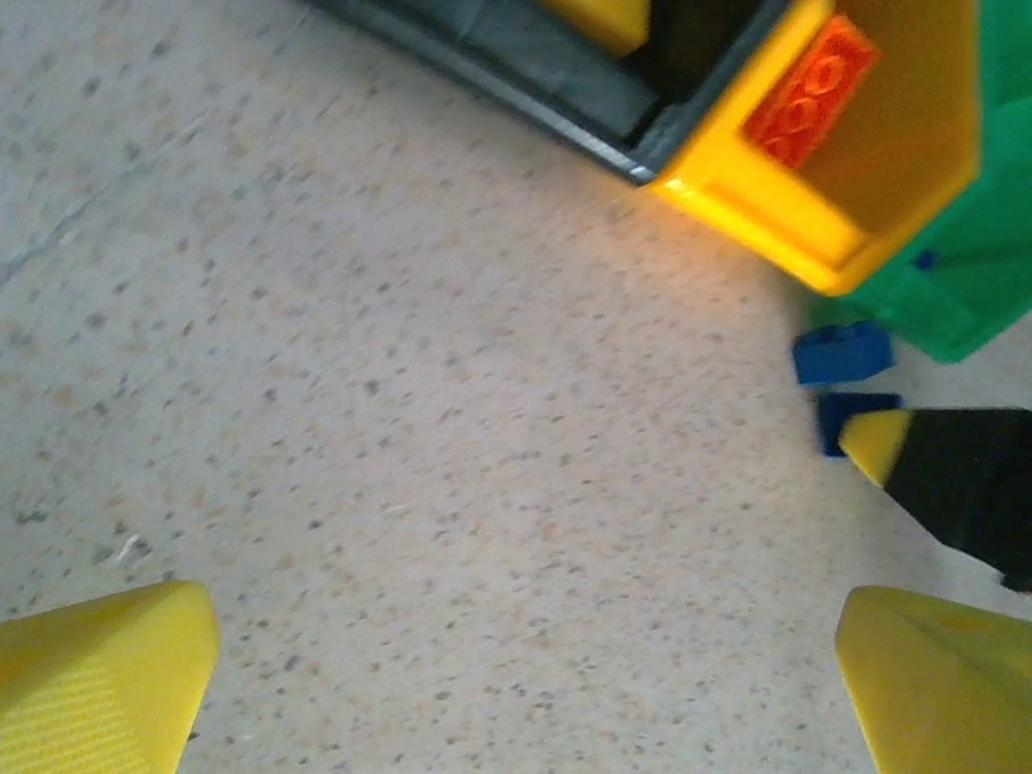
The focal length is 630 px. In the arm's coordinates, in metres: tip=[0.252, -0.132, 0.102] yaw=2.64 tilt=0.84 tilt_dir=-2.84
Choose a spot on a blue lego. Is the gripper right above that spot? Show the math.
Blue lego: at (832, 353)
Going straight down, the gripper lands at: (317, 542)
Gap right in the image ≈ 0.223 m
Gap up in the image ≈ 0.067 m
Image right, in the arm's axes = (cos(yaw), sin(yaw)) = (cos(2.64), sin(2.64)) = (-0.877, 0.481)
Image up, in the arm's axes = (-sin(yaw), cos(yaw)) = (-0.481, -0.877)
Move = gap right × image right + gap up × image up = 0.223 × (-0.877, 0.481) + 0.067 × (-0.481, -0.877) = (-0.228, 0.049) m
Target = tip + move = (0.252, -0.132) + (-0.228, 0.049) = (0.024, -0.083) m
Length of the move = √((-0.228)² + 0.049²) = 0.233 m
Lined up (within 0.02 m)? 0.233 ≥ 0.02, so no
